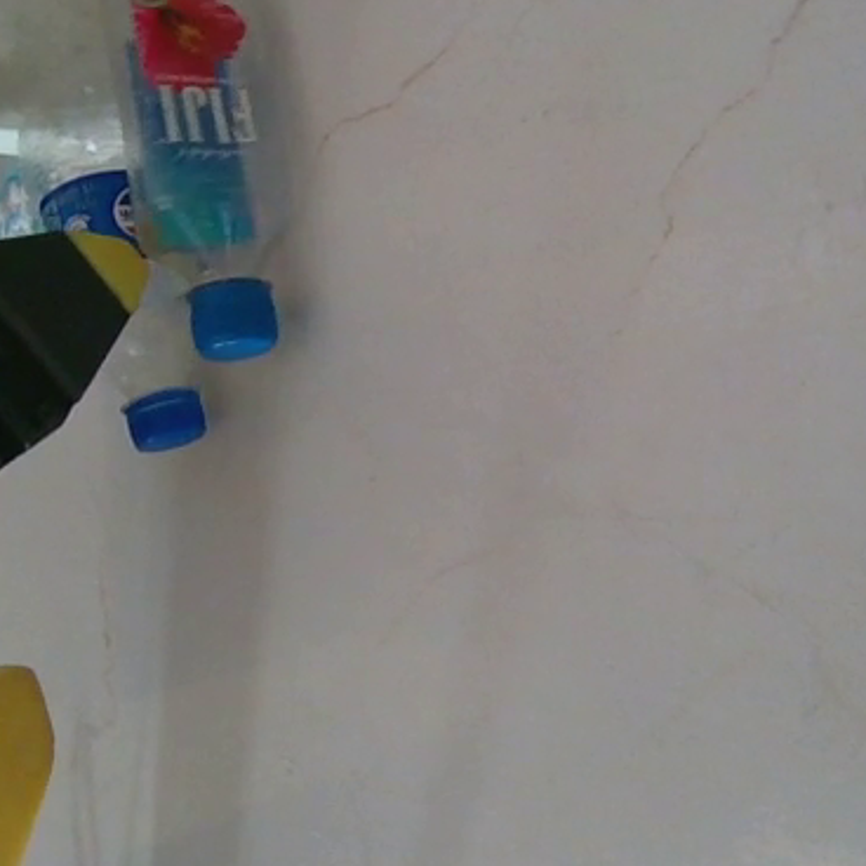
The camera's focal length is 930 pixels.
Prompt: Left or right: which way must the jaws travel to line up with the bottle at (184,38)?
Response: Left.

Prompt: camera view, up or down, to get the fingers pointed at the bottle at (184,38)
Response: Up.

